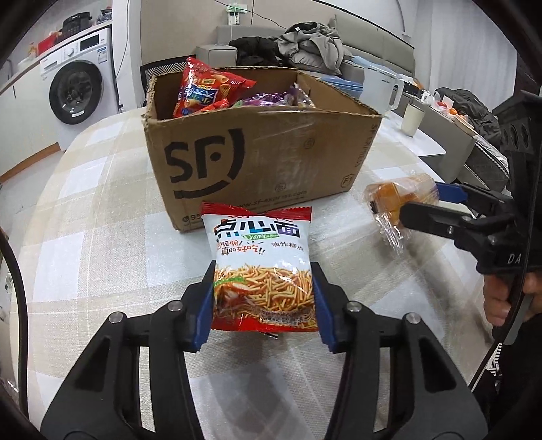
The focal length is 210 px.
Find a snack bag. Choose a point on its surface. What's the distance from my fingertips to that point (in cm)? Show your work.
Where the fingertips would meet: pixel (261, 268), depth ≈ 13.1 cm
Snack bag: pixel (262, 271), depth ≈ 10.3 cm
Forward = object depth − fingertip depth = 10.3 − 13.1 = -2.8 cm
Right of the fingertips ≈ 0.0 cm
Down from the fingertips ≈ -0.6 cm
Distance = √(forward² + right² + down²) = √((-2.8)² + 0.0² + (-0.6)²) = 2.9 cm
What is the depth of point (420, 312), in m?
0.146
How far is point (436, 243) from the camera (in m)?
0.209
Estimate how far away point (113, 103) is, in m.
1.261
